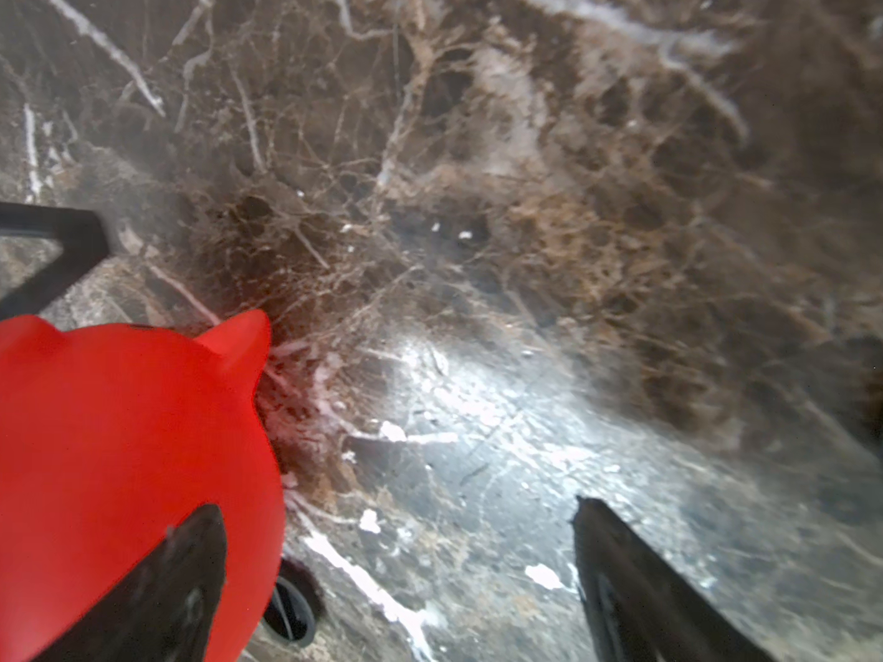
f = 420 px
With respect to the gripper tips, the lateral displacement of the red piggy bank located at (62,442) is 8.0 cm left.
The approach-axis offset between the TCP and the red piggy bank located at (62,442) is 0.9 cm.
